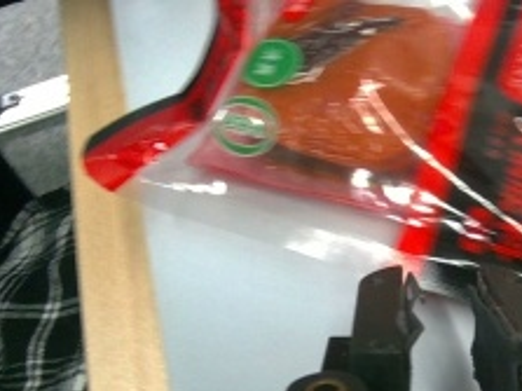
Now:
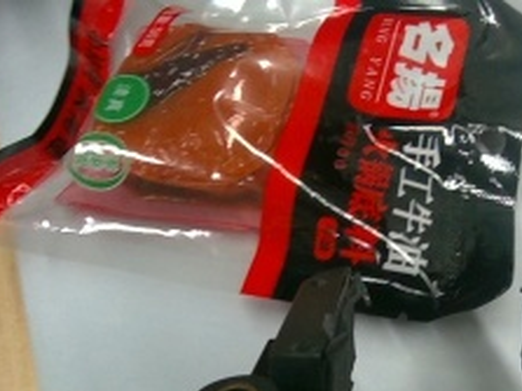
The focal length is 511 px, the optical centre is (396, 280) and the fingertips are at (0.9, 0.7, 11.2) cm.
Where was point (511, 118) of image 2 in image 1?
out of view
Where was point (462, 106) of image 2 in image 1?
out of view
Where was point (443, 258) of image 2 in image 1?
out of view
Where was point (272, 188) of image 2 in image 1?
[420, 171]
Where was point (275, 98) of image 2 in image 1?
[426, 78]
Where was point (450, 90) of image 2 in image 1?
out of view
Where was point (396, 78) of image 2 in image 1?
out of view
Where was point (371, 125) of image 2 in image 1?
out of view
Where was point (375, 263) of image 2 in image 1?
out of view
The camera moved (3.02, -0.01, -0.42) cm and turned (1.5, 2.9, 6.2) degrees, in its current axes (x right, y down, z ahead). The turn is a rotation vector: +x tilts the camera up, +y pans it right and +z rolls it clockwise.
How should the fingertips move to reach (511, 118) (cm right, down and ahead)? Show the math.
Match in image 1: out of view, so can't triangulate
Depth by eye ≈ 15.2 cm
Right of the camera = (x - centre x) * depth / focal length = (511 - 396) * 15.2 / 511 = 3.4 cm
Down from the camera = (y - centre y) * depth / focal length = (118 - 280) * 15.2 / 511 = -4.8 cm
From the fingertips = (right, down, depth) - fingertips = (3.4, -4.8, 15.2) - (0.9, 0.7, 11.2) = (2.5, -5.5, 4.0) cm
Is that point where the fingertips would close? no
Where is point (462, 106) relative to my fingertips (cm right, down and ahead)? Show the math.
Match in image 1: out of view, so can't triangulate
Depth by eye ≈ 15.1 cm
Right of the camera = (x - centre x) * depth / focal length = (462 - 396) * 15.1 / 511 = 2.0 cm
Down from the camera = (y - centre y) * depth / focal length = (106 - 280) * 15.1 / 511 = -5.1 cm
From the fingertips = (right, down, depth) - fingertips = (2.0, -5.1, 15.1) - (0.9, 0.7, 11.2) = (1.1, -5.8, 3.9) cm
Is that point where the fingertips would close? no
